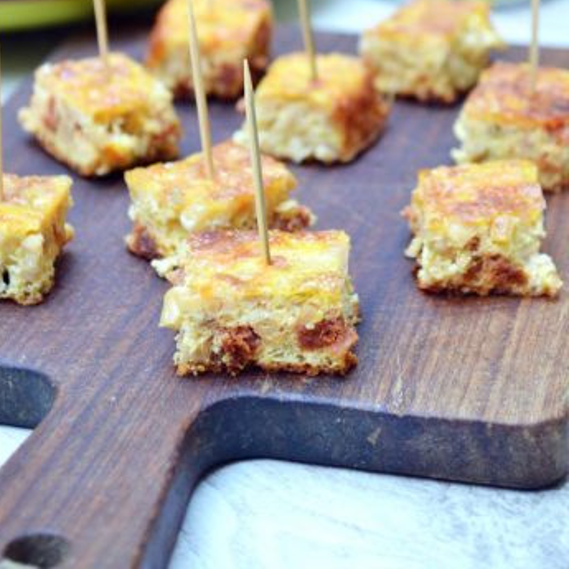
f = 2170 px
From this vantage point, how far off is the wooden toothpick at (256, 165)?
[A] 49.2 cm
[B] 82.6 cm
A
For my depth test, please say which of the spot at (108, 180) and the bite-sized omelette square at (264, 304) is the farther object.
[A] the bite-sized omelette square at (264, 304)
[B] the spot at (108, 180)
B
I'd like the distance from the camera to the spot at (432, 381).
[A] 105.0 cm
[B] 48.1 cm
B
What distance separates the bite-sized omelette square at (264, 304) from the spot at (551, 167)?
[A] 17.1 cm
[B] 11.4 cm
B
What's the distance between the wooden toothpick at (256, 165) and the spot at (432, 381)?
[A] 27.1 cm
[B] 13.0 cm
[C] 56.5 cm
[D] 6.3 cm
D
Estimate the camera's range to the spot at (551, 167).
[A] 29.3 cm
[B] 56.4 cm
B
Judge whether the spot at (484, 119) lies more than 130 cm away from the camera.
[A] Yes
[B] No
B
